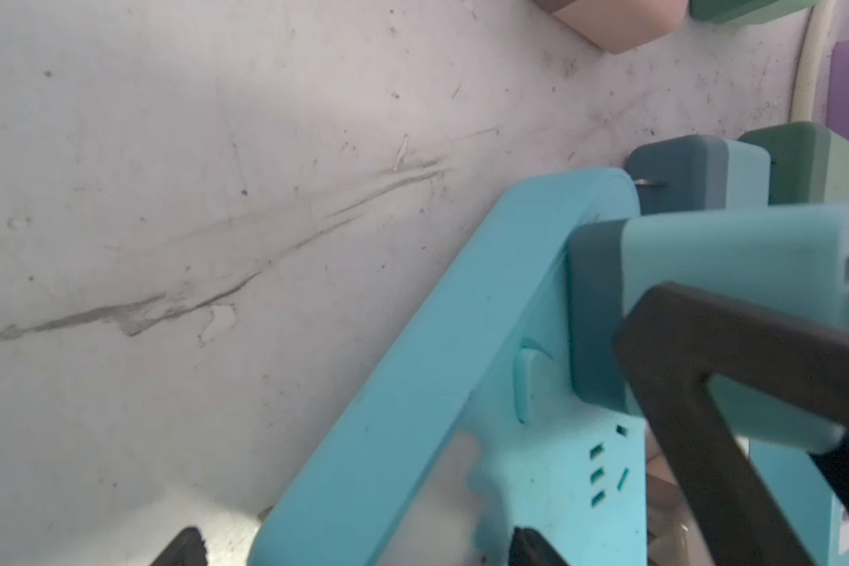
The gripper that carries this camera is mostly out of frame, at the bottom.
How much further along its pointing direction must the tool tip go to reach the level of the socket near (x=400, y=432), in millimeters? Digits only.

11

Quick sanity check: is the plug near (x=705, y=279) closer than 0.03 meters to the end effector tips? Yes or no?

no

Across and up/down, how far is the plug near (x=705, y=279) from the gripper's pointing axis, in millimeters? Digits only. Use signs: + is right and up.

[64, 53]

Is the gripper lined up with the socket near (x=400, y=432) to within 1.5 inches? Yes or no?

yes

